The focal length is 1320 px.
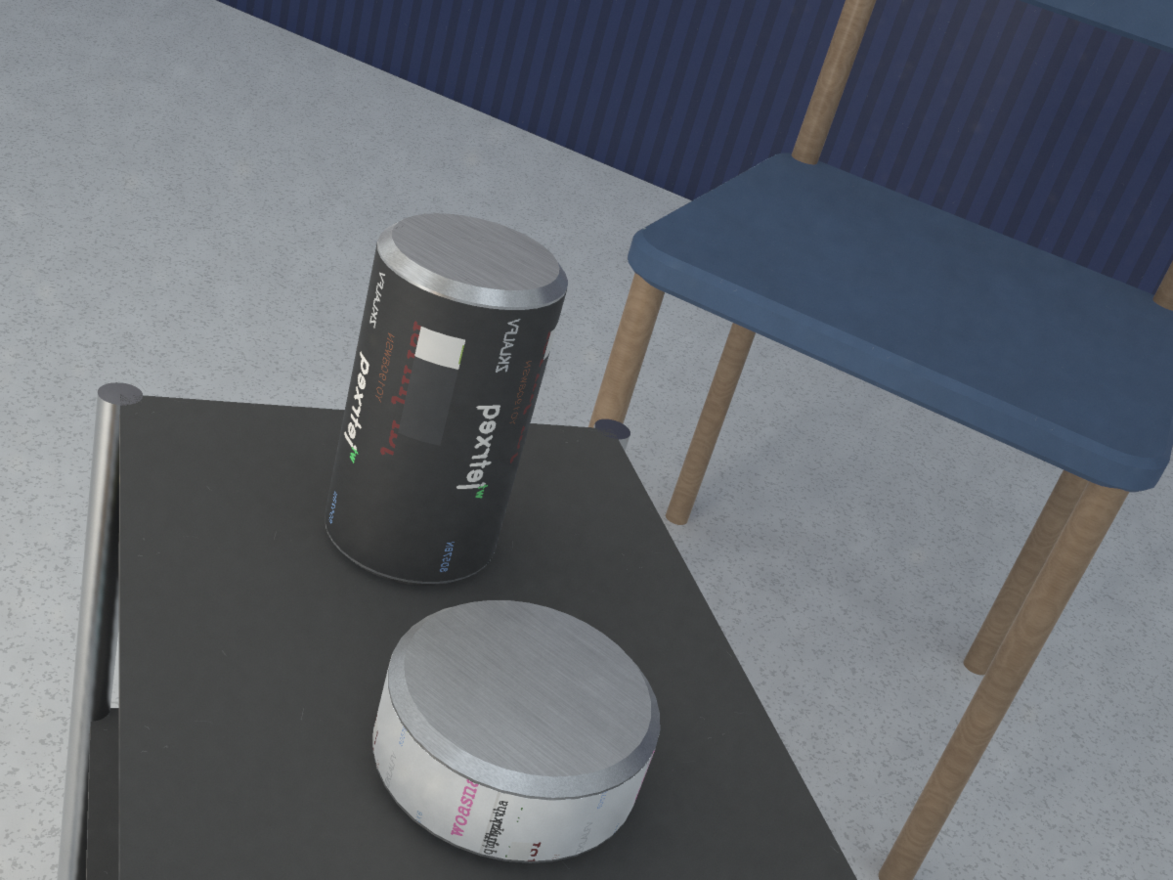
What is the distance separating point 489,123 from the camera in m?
2.679

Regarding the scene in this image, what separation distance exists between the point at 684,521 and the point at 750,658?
23.5 centimetres

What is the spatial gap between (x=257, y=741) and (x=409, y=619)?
0.081 meters

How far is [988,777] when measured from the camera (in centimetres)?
132.1

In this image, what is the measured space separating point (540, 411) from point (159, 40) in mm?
1384

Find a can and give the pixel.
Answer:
(514,730)

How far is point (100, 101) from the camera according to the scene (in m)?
2.241

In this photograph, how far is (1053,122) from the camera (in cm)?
225.5

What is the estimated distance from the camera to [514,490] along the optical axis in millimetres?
554

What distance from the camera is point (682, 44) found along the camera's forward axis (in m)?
2.490

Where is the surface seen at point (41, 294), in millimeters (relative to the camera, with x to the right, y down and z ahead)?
(-680, -181, 1646)

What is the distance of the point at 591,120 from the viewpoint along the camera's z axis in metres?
2.628

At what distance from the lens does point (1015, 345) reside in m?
1.057

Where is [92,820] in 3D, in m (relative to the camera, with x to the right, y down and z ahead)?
(-0.214, 0.165, 0.571)

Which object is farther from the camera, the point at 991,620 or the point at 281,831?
the point at 991,620

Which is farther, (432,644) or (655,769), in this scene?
(655,769)

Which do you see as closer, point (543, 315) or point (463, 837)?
point (463, 837)

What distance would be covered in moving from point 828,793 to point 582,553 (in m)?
0.803
